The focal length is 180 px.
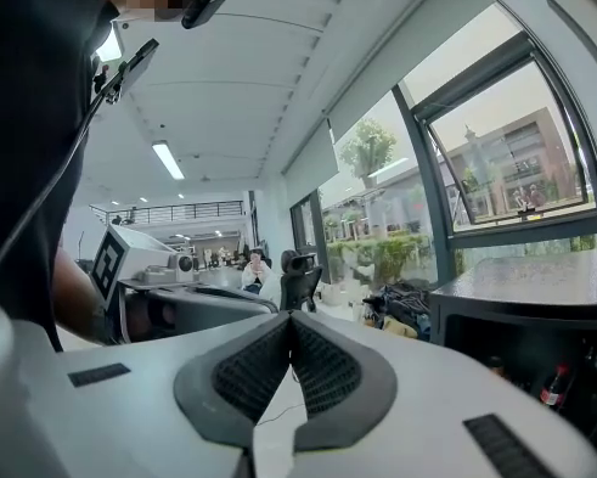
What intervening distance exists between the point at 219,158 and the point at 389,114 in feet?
9.102

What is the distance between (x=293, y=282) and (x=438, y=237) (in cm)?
118.1

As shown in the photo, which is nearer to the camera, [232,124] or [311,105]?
[311,105]

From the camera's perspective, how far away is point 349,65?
1137mm

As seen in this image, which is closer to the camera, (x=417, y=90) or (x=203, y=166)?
(x=417, y=90)

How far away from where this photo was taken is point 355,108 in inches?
52.93

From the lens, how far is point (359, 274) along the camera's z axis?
75.94 inches

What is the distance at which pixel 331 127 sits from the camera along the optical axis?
1723 millimetres

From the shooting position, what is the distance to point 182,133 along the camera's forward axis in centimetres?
198.4

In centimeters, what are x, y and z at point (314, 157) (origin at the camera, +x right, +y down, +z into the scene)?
(20.7, -102.4, 217.1)

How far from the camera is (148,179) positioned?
2.751m

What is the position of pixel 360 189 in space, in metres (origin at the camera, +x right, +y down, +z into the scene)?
(0.605, -0.475, 1.691)

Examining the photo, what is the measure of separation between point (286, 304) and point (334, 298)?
660mm

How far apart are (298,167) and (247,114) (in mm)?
1053

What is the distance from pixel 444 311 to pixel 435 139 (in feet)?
3.892

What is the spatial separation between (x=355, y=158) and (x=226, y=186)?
2832 millimetres

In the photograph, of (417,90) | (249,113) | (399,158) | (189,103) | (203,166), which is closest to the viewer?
(417,90)

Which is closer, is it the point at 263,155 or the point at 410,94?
the point at 410,94

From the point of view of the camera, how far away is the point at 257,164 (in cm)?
339.9

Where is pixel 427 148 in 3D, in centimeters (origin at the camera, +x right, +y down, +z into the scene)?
(81.1, -53.9, 93.3)

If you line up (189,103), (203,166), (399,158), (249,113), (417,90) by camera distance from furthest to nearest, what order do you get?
1. (203,166)
2. (249,113)
3. (189,103)
4. (399,158)
5. (417,90)

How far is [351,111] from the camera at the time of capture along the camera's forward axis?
1392mm

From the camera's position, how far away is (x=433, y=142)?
93.3 cm
